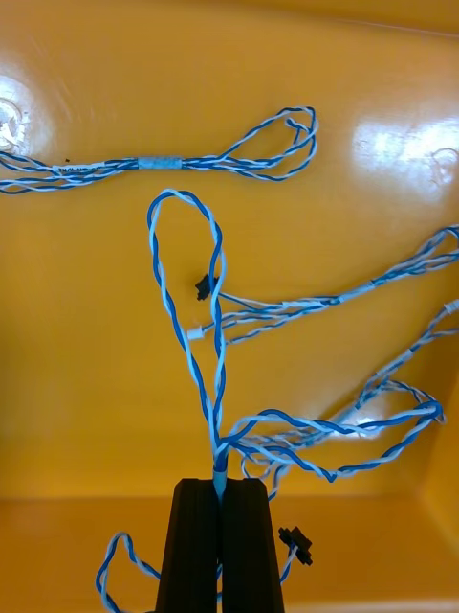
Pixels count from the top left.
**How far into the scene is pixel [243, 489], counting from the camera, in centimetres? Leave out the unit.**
9.7

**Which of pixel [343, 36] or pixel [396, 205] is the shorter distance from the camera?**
pixel [343, 36]

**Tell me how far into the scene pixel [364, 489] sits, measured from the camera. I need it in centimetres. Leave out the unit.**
25.6

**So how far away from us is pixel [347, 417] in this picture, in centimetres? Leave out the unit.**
22.9

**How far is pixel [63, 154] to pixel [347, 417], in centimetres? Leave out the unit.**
20.9

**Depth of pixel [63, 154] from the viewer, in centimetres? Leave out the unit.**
16.8

